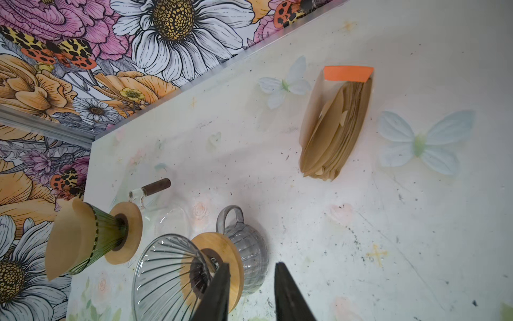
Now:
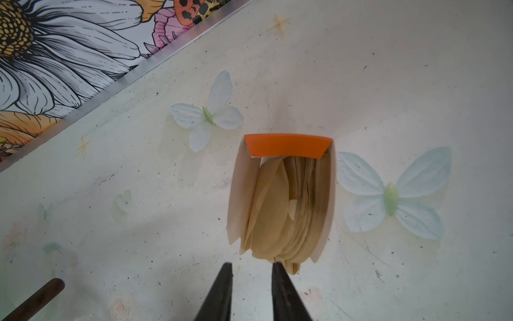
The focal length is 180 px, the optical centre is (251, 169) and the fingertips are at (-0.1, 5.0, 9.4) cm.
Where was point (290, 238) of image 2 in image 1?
[337, 142]
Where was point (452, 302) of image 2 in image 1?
[460, 221]
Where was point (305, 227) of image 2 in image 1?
[349, 131]
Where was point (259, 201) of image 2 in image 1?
[323, 112]
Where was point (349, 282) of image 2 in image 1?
[375, 201]
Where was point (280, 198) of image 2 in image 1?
[337, 111]
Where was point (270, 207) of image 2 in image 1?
[329, 119]
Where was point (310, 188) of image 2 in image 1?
[357, 104]
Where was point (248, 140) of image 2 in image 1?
[325, 70]
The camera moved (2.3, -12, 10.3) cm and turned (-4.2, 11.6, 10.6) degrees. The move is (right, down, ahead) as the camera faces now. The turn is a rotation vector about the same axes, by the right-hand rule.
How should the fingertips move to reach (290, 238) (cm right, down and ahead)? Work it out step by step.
Same point in image 1: (337, 142)
Lens distortion: small
Without the rotation = (337, 142) rotated by (4.2, -11.6, -10.6) degrees = (290, 119)
Parallax in y = 119 − 238 = -119 px
Pixels from centre = 119 − 169 = -50 px
Depth = (focal length × move down − pixels from centre × move ahead) ÷ parallax = (180 × (-12) − (-50) × 10.3) ÷ (-119) = (-2160 − (-515)) ÷ (-119) = -1645 ÷ (-119) = 13.8 cm
Right of the camera ≈ 2.9 cm
Down from the camera ≈ 4.9 cm
Offset = (right, down, depth) − fingertips = (2.9, 4.9, 13.8) − (-0.1, 5.0, 9.4) = (3.0, -0.1, 4.4) cm
Between the fingers? no
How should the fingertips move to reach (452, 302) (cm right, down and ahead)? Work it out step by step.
Same point in image 1: (460, 221)
Lens distortion: small
Without the rotation = (460, 221) rotated by (4.2, -11.6, -10.6) degrees = (392, 170)
Parallax in y = 170 − 302 = -132 px
Pixels from centre = 170 − 169 = 1 px
Depth = (focal length × move down − pixels from centre × move ahead) ÷ parallax = (180 × (-12) − 1 × 10.3) ÷ (-132) = (-2160 − 10.3) ÷ (-132) = -2170.3 ÷ (-132) = 16.4 cm
Right of the camera ≈ 18.5 cm
Down from the camera ≈ 11.3 cm
Offset = (right, down, depth) − fingertips = (18.5, 11.3, 16.4) − (-0.1, 5.0, 9.4) = (18.6, 6.3, 7.0) cm
Between the fingers? no
